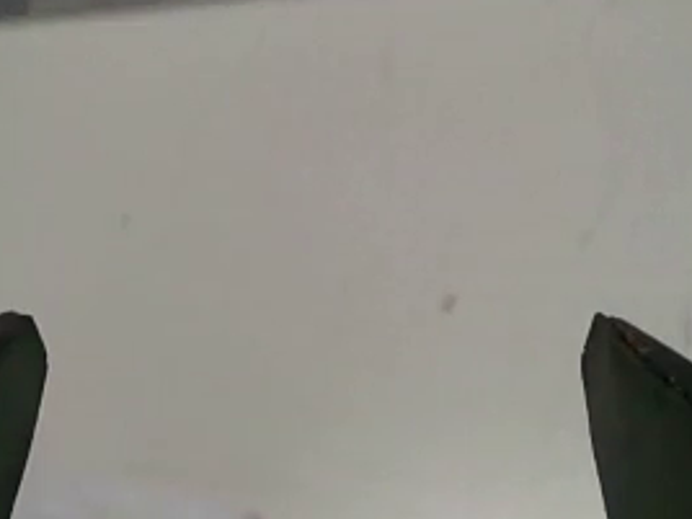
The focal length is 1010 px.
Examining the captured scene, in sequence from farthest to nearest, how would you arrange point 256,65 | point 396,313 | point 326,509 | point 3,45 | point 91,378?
1. point 3,45
2. point 256,65
3. point 91,378
4. point 396,313
5. point 326,509

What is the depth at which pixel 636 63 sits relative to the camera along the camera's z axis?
1.739 feet

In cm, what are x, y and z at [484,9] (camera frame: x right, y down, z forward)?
(8.1, -14.6, 58.4)

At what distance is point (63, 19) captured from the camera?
70.5 cm

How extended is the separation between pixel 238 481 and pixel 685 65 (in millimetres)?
307

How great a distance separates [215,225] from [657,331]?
245 mm

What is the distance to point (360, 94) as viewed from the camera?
22.85 inches

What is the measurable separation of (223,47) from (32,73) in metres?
0.14

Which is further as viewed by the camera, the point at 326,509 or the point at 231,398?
the point at 231,398

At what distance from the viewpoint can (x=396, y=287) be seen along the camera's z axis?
1.660ft

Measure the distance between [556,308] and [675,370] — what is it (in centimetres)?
35.9

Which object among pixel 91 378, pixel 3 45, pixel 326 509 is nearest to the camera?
pixel 326 509

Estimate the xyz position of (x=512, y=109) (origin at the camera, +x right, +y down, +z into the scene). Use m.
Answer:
(0.090, -0.081, 0.540)

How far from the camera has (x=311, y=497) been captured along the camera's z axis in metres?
0.46

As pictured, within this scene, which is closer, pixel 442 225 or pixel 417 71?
pixel 442 225

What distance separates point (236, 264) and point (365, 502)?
0.509 feet

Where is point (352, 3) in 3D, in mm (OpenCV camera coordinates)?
(4, -158, 620)

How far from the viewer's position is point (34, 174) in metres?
0.63

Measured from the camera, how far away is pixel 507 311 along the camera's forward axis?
0.48 metres

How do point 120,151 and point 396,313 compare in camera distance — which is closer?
point 396,313

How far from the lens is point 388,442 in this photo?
1.523ft

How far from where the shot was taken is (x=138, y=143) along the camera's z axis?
0.62m

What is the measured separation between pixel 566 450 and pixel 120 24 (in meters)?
0.42
